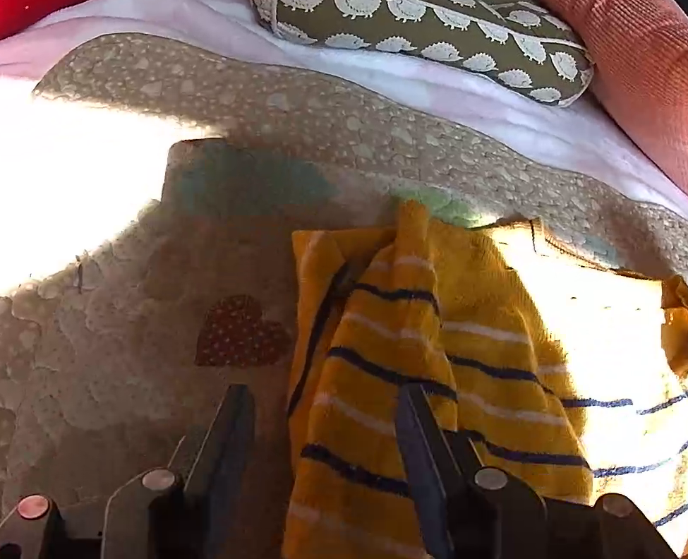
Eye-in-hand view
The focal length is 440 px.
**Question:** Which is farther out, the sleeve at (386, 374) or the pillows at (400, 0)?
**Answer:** the pillows

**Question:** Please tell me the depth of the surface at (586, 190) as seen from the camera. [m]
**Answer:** 0.377 meters

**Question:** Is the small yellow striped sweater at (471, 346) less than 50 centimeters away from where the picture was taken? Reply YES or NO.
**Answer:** YES

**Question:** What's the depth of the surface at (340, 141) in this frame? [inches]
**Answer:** 11.3 inches

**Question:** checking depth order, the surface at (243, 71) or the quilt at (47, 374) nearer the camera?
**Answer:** the quilt at (47, 374)

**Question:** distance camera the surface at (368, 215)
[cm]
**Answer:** 26.6 centimeters

